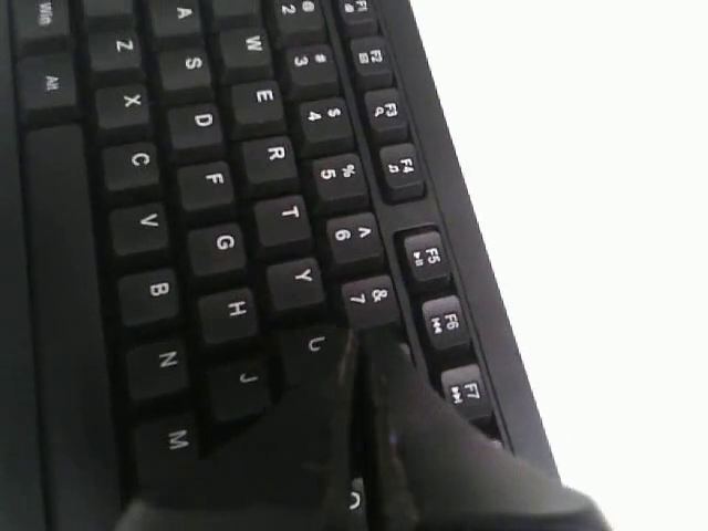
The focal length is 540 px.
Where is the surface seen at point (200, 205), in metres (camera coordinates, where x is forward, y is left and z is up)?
(0.153, 0.043, 0.011)

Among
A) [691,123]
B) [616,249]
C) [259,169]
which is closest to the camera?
[259,169]

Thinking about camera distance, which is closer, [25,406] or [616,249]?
[25,406]

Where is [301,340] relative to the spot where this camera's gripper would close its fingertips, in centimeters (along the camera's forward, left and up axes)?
(2.4, 1.5, 0.8)

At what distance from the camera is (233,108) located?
16.2cm

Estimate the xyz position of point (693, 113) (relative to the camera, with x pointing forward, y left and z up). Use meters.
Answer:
(0.207, -0.128, 0.049)

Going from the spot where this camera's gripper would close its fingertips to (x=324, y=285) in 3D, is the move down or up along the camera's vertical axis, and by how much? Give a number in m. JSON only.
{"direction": "up", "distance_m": 0.022}

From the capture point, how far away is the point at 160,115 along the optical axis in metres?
0.161

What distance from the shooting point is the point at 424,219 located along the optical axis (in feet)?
0.531

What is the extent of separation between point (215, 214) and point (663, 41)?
185 millimetres

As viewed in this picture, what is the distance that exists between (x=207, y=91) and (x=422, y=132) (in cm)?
6.6

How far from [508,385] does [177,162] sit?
0.112m

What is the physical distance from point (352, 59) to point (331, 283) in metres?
0.073

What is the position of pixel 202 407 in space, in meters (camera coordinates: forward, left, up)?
(0.138, 0.038, -0.041)

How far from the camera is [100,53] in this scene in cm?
16.3

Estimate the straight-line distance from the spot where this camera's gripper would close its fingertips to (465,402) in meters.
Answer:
0.037

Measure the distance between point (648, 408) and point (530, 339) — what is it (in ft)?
0.139

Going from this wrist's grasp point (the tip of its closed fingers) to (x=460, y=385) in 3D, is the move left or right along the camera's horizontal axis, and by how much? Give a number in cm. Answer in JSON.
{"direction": "right", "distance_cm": 2.7}

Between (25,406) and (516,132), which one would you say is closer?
(25,406)

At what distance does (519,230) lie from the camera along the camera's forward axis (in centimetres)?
18.1

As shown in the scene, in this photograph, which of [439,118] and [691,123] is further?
[691,123]

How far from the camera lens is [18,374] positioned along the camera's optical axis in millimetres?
138

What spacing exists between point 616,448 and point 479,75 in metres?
0.131

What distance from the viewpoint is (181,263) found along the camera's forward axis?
0.488ft

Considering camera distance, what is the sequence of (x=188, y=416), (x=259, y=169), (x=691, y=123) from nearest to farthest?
1. (x=188, y=416)
2. (x=259, y=169)
3. (x=691, y=123)

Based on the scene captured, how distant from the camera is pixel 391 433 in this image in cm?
7.3

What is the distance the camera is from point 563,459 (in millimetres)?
161
